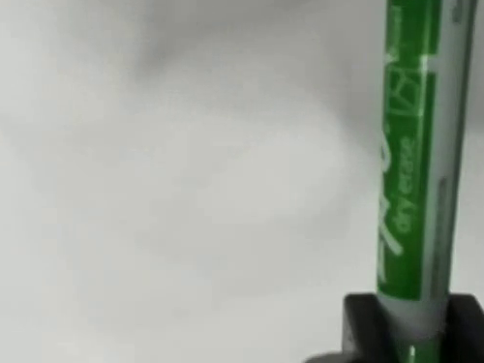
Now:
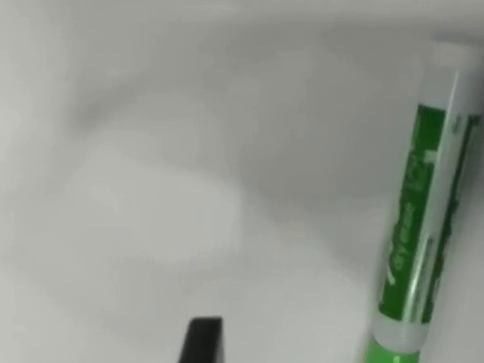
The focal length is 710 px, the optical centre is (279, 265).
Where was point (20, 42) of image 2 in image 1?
[156, 99]
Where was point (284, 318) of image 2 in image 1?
hidden
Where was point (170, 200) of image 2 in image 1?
[311, 195]
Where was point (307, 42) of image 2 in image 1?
hidden
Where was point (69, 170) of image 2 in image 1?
[221, 193]
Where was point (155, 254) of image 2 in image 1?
[310, 243]
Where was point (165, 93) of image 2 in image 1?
[283, 106]
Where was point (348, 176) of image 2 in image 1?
hidden
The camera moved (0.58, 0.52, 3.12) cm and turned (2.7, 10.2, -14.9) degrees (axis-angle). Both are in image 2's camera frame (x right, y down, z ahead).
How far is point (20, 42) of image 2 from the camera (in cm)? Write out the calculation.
In image 1: (156, 99)
Lens distortion: small
Without the rotation = (156, 99) rotated by (-2.7, -10.2, 14.9) degrees = (69, 84)
Shift in x = 69 − 20 = 49 px
Pixels from centre = 69 − 279 = -210 px
Depth = (focal length × move right − pixels from centre × move ahead) ÷ shift = (710 × 0.58 − (-210) × 3.12) ÷ 49 = (411.8 − (-655.2)) ÷ 49 = 1067 ÷ 49 = 21.8 cm
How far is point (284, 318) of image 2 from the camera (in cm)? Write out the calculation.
In image 1: hidden, so can't triangulate
Depth ≈ 23.9 cm
